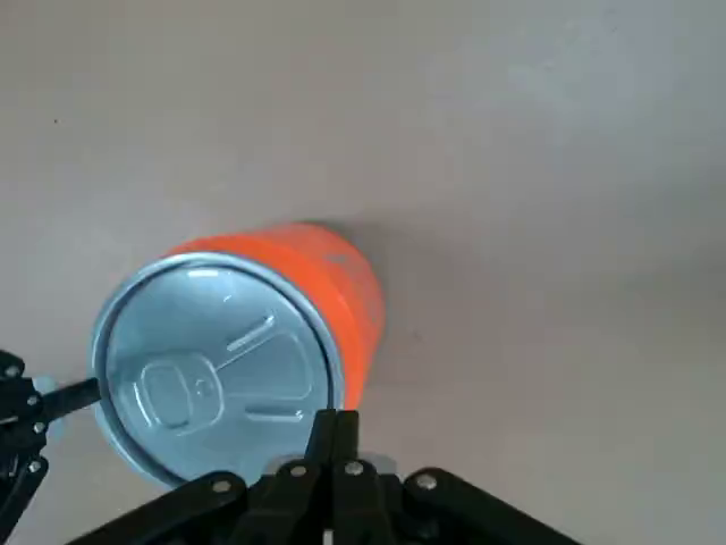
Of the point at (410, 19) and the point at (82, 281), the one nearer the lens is the point at (410, 19).
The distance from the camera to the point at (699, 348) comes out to 42.8 cm.
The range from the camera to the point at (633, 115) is 40.4 cm.
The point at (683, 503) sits 45.3 cm from the camera.
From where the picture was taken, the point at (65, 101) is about 46.1 cm away.
